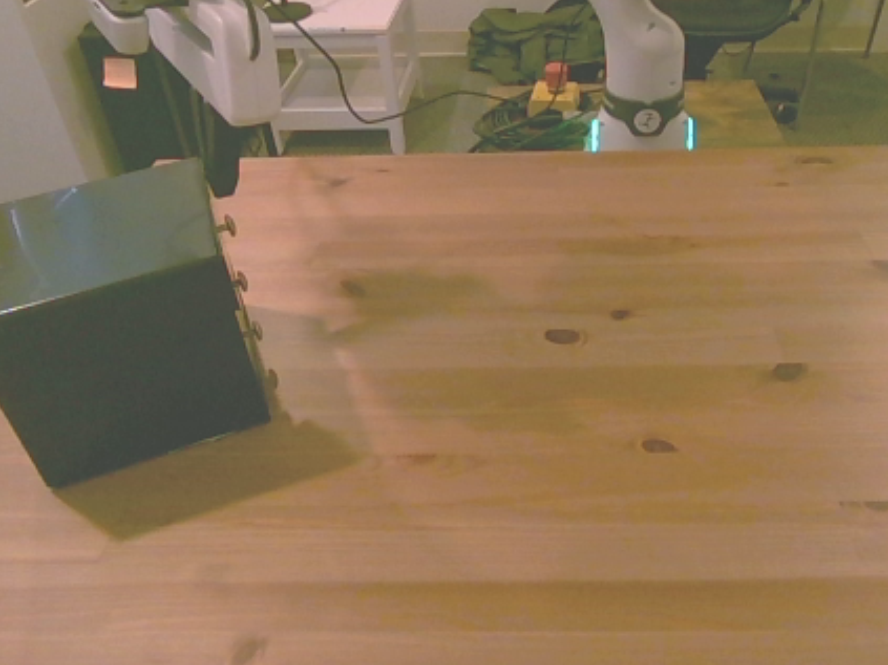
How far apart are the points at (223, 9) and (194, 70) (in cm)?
7.8
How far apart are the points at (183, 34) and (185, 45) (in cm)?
0.8
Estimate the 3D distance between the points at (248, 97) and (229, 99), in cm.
1.2
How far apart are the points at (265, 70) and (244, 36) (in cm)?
2.6
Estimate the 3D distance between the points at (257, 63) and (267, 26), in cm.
2.6
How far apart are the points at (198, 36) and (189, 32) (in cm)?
2.0
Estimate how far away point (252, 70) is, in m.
0.54
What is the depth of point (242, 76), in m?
0.53
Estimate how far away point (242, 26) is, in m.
0.52
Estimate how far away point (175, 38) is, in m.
0.61
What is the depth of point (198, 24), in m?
0.55
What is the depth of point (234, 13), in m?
0.53
